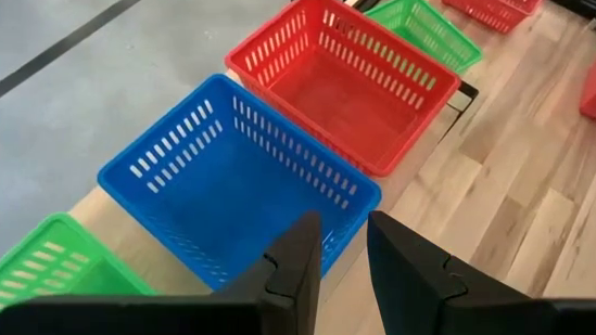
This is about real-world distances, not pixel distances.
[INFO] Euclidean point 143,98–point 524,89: 140.8 cm
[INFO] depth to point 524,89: 51.1 cm
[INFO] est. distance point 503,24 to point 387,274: 60.9 cm
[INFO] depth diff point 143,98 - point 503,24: 95.9 cm
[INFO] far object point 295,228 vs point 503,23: point 503,23
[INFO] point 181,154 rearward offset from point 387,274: 19.2 cm
